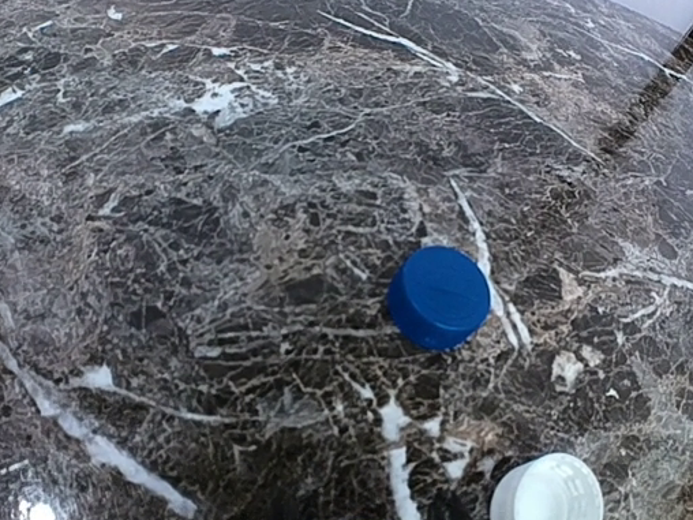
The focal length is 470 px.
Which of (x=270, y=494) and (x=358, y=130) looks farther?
(x=358, y=130)

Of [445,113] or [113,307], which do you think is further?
[445,113]

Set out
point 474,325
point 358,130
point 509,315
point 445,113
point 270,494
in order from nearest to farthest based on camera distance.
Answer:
point 270,494 < point 474,325 < point 509,315 < point 358,130 < point 445,113

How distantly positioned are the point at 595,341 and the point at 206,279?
0.446 ft

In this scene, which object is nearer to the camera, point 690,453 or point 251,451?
point 251,451

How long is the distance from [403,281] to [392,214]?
34mm

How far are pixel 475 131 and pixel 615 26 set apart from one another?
0.339 metres

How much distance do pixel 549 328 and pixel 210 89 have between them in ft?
0.509

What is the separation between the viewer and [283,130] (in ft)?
0.554

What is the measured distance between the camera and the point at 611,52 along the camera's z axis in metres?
0.329

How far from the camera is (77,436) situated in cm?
9.7

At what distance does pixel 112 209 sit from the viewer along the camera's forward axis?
0.133 meters

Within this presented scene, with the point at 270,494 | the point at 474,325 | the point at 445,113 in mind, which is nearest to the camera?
the point at 270,494

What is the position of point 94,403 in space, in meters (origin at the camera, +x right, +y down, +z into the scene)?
(-0.063, 0.036, 0.103)

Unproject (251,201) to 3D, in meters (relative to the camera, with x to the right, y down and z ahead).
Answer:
(-0.030, -0.019, 0.148)

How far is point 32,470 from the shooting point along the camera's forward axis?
89mm

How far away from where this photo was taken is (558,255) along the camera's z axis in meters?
0.172

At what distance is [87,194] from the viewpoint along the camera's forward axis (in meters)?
0.133

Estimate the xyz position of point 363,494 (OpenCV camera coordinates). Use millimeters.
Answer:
(4, 59, 108)

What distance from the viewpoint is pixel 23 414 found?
95 millimetres

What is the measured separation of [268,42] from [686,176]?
27.0 centimetres

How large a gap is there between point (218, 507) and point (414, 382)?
63 millimetres

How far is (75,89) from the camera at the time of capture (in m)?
0.155
